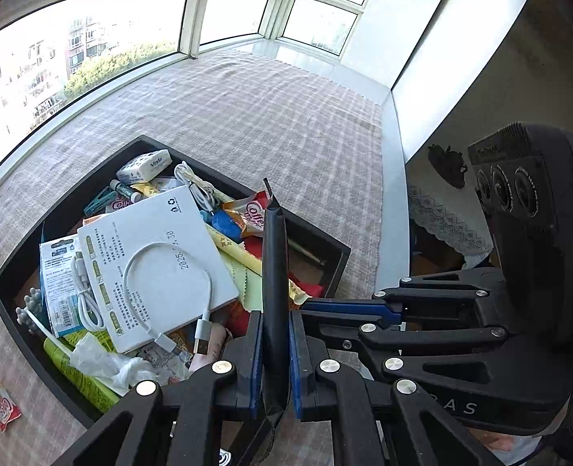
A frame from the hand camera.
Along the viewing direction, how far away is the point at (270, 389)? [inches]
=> about 3.6 in
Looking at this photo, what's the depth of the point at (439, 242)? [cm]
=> about 97.9 cm
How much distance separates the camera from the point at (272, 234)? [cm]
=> about 12.2 cm
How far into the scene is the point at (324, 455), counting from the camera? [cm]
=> about 18.9 cm
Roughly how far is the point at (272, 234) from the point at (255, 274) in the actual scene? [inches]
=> about 4.9 in
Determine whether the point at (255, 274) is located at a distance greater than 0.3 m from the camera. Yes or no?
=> no
